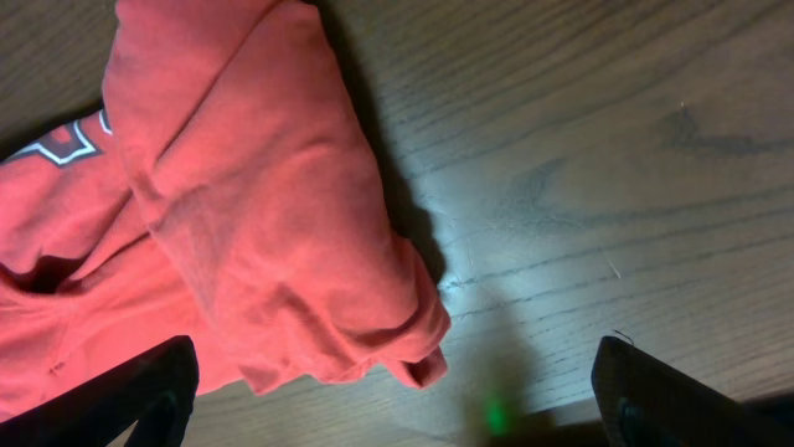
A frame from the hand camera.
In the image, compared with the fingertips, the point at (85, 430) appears lower.
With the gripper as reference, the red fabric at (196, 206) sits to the left.
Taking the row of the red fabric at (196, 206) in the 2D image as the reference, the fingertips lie below it.
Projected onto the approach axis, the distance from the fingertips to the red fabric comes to 8.4cm.
